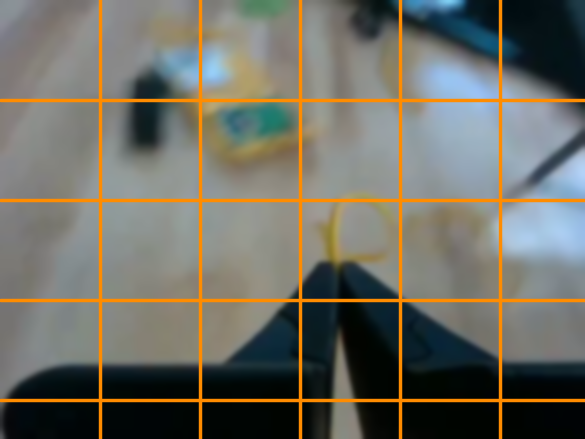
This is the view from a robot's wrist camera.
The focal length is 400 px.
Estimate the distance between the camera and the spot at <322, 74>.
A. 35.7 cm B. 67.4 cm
A

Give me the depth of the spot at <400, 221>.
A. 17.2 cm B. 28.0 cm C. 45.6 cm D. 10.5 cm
B

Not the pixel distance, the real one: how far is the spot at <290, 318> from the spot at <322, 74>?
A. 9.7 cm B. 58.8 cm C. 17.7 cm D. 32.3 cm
D

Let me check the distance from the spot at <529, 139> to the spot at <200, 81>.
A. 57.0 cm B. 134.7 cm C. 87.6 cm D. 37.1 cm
D

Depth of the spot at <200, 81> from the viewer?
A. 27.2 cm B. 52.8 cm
A

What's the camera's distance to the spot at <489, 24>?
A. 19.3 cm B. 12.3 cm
A

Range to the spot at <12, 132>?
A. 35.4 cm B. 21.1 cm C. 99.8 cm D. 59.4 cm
B

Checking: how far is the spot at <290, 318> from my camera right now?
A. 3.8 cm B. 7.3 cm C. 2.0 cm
B

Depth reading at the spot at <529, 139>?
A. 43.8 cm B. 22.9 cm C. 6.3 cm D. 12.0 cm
A

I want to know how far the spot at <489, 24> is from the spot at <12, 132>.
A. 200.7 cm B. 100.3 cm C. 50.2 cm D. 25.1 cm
D

